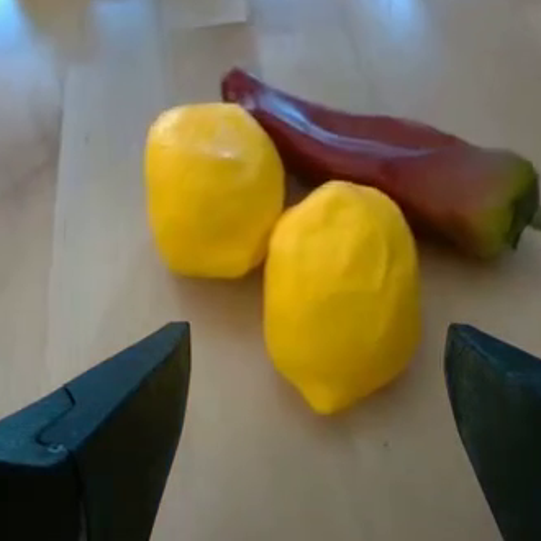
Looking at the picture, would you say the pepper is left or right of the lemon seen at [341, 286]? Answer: Right.
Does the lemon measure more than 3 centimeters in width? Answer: Yep.
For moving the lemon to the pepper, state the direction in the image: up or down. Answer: Up.
